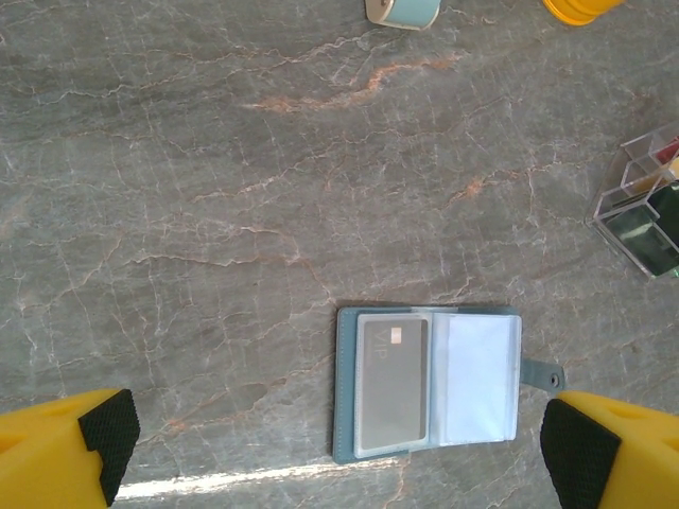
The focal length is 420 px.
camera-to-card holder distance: 0.31m
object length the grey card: 0.09m
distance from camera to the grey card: 0.29m
